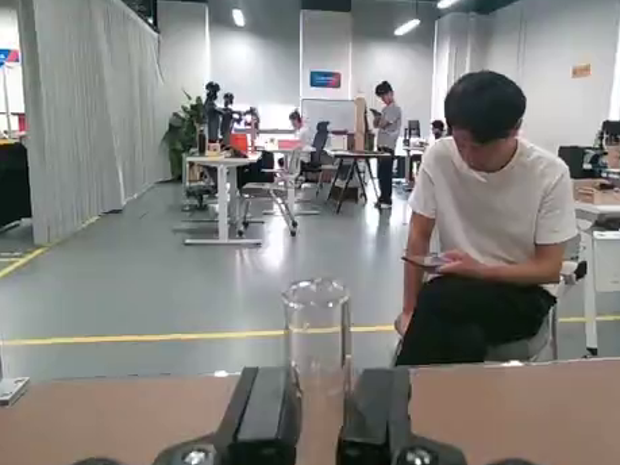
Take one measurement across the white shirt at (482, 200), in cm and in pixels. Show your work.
Actual size ~ 45.9 cm
Edges: (411, 198), (573, 204)
Apparent size = sqrt((573 - 411)**2 + (204 - 198)**2) = 162 px
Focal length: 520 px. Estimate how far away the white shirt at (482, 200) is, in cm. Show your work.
Depth = focal length * actual size / apparent size = 520 * 45.9 / 162 = 147.3 cm
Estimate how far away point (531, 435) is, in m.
0.54
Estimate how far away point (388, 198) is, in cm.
623.3
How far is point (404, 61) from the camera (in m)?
6.66
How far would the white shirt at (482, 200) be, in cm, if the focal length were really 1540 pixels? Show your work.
Depth = focal length * actual size / apparent size = 1540 * 45.9 / 162 = 436.3 cm
